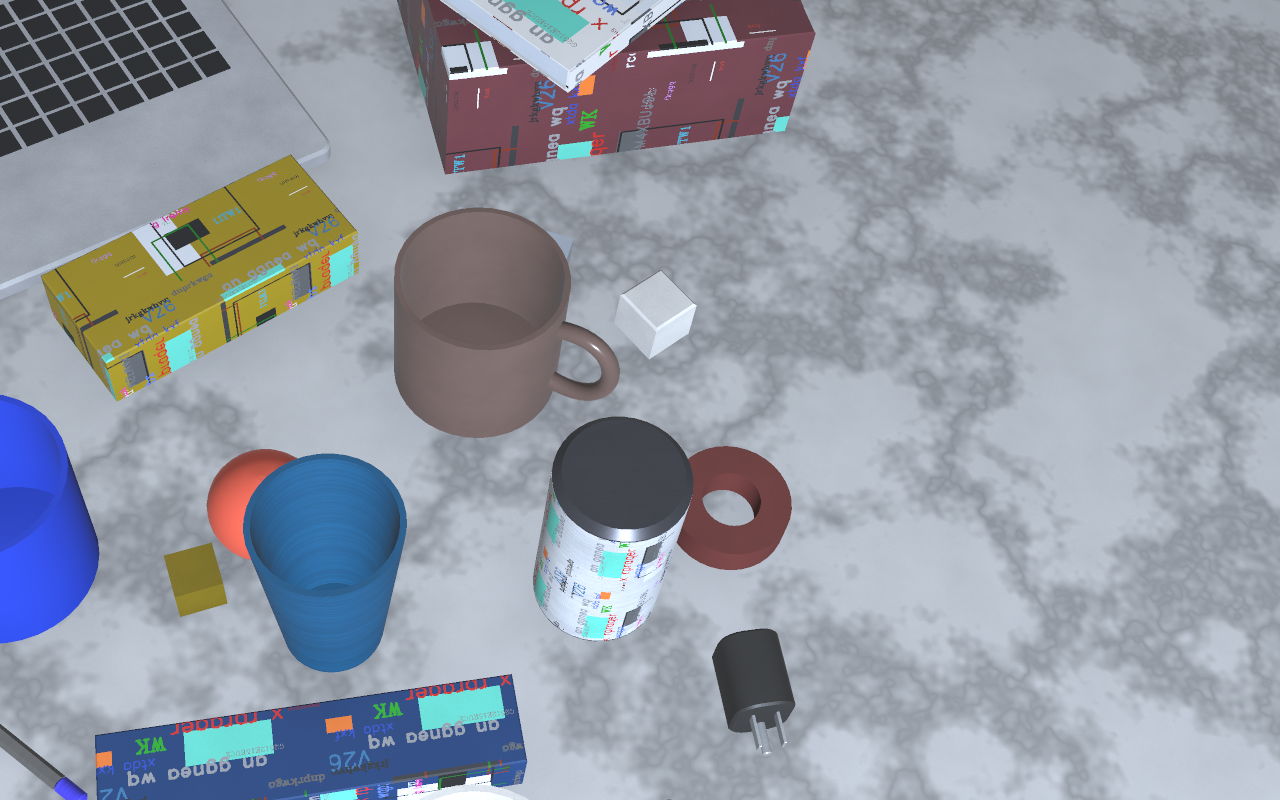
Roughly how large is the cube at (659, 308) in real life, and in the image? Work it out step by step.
Real size ≈ 4.0 cm
Edge pixels: (629, 337), (680, 289)
Size in the image = sqrt((680 - 629)^2 + (337 - 289)^2) = 70 px
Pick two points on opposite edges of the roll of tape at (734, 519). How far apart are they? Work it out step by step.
Real size ≈ 6.8 cm
Edge pixels: (728, 569), (744, 449)
Size in the image = sqrt((744 - 728)^2 + (569 - 449)^2) = 121 px
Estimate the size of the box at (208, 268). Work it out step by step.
Real size ≈ 15.9 cm
Edge pixels: (73, 341), (332, 203)
Size in the image = sqrt((332 - 73)^2 + (341 - 203)^2) = 293 px
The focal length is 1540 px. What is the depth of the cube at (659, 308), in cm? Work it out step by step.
Depth = focal length * real size / size in the image = 1540 * 4.0 / 70 = 88.0 cm
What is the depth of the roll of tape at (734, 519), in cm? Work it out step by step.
Depth = focal length * real size / size in the image = 1540 * 6.8 / 121 = 86.5 cm
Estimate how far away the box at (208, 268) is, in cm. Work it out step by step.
Depth = focal length * real size / size in the image = 1540 * 15.9 / 293 = 83.6 cm
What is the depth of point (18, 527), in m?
0.781
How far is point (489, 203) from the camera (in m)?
0.937
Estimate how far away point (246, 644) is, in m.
0.769
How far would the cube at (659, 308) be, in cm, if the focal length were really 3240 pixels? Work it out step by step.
Depth = focal length * real size / size in the image = 3240 * 4.0 / 70 = 185.1 cm
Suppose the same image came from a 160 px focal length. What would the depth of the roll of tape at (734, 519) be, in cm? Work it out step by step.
Depth = focal length * real size / size in the image = 160 * 6.8 / 121 = 9.0 cm
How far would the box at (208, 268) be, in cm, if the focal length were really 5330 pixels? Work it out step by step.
Depth = focal length * real size / size in the image = 5330 * 15.9 / 293 = 289.2 cm
